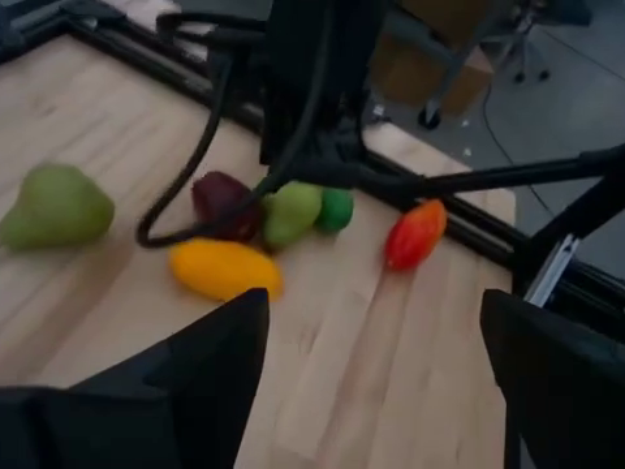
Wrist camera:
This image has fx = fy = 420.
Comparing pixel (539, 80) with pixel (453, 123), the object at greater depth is pixel (539, 80).
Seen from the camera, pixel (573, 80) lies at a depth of 3.39 m.
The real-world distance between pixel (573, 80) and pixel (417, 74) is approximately 2.07 m.
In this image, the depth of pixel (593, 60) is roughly 3.83 m.
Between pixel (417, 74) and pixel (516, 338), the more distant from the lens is pixel (417, 74).
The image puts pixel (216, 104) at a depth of 0.31 m.
